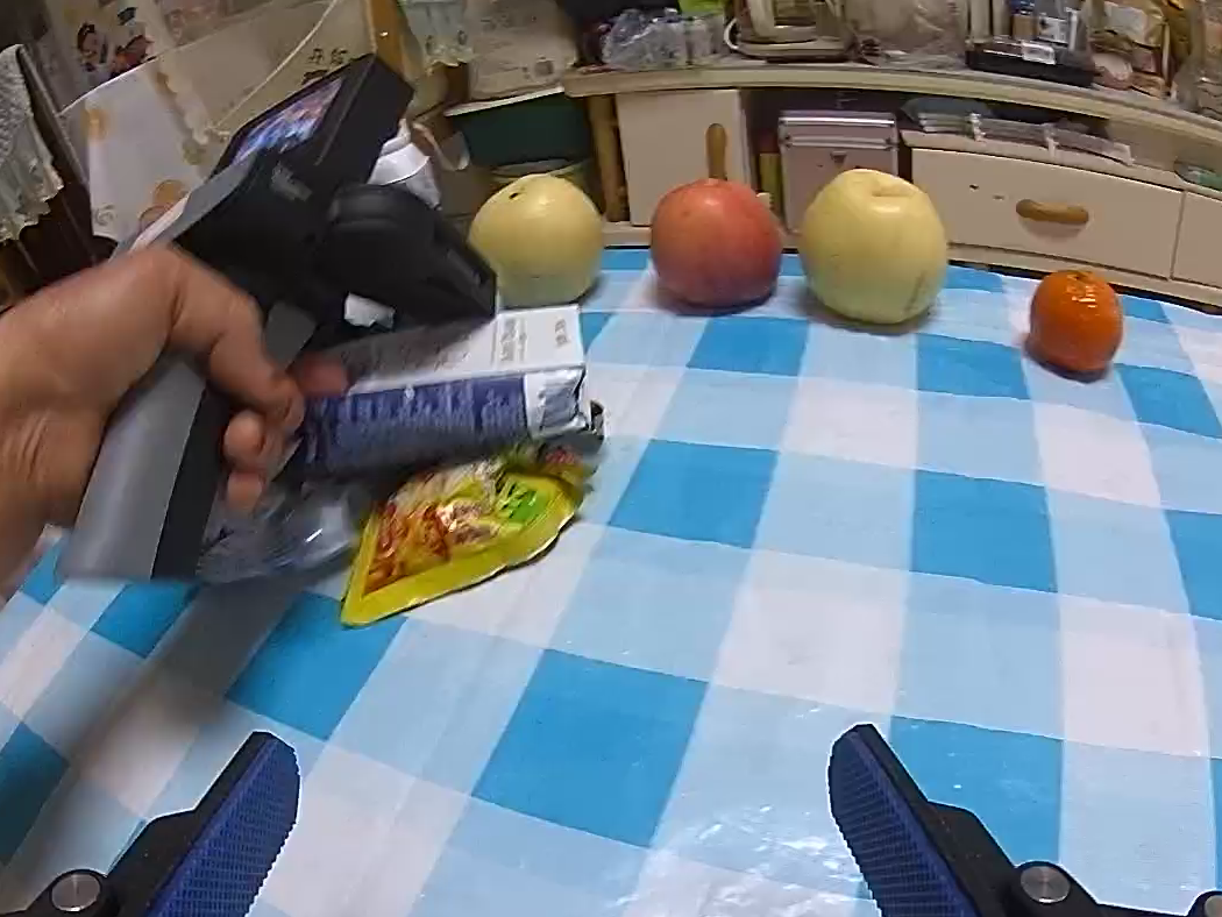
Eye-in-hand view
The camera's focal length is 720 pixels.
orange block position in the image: no orange block in this image
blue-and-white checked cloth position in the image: x=972, y=532
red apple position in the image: x=716, y=241
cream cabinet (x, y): x=1088, y=212
